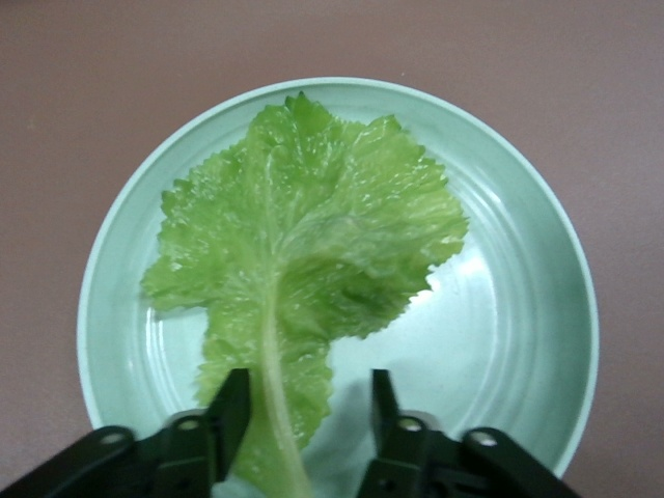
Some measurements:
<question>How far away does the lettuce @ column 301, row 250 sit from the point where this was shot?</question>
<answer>Estimated at 160 millimetres.</answer>
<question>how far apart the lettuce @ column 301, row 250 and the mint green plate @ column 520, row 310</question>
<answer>Somewhere around 98 millimetres.</answer>
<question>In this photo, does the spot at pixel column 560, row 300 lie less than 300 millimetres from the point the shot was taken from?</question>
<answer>Yes.</answer>
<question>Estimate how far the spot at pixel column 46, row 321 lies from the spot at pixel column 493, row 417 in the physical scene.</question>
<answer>Somewhere around 194 millimetres.</answer>
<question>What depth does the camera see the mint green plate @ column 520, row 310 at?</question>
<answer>173 millimetres from the camera.</answer>
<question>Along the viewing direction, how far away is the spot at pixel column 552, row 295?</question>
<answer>166 millimetres, roughly.</answer>
